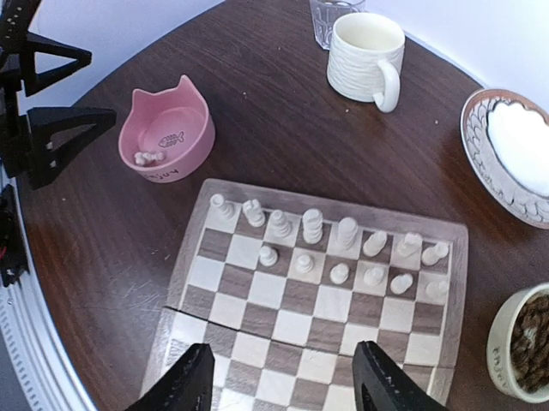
The small bowl at x=498, y=348 is located 26 centimeters from the end effector's fingertips.
The pink cat-ear bowl at x=168, y=124 is located 36 centimeters from the end effector's fingertips.
The board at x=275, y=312 is located 16 centimeters from the end effector's fingertips.
